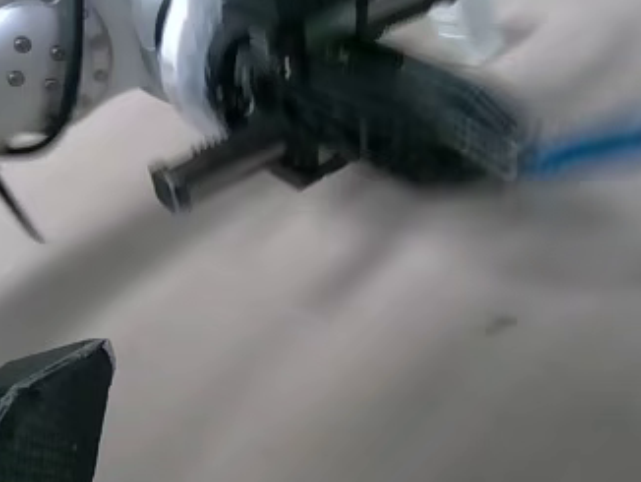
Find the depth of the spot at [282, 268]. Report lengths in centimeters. 26.5
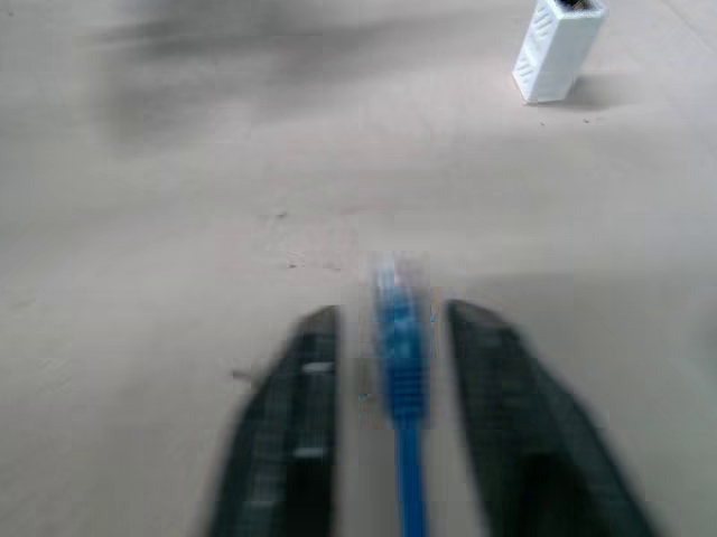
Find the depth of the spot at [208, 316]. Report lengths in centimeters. 12.4
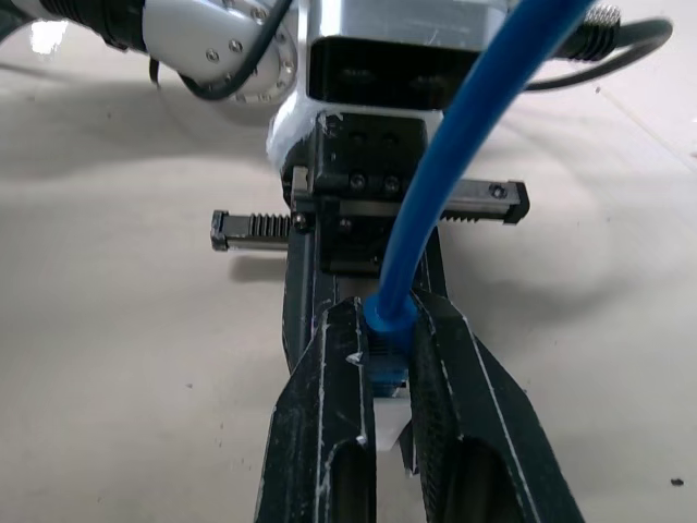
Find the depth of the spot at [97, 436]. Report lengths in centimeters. 12.0
